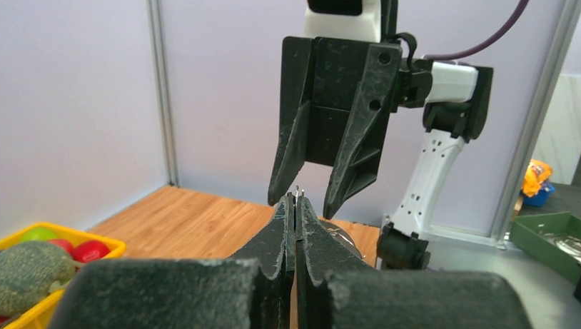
what depth is the spot at pixel (565, 188) at Answer: 3.224 m.
Give the depth of the spot at pixel (566, 85) relative to the camera. Answer: 3.039 m.
Is the camera more than 2 m away from the spot at pixel (437, 226)? Answer: No.
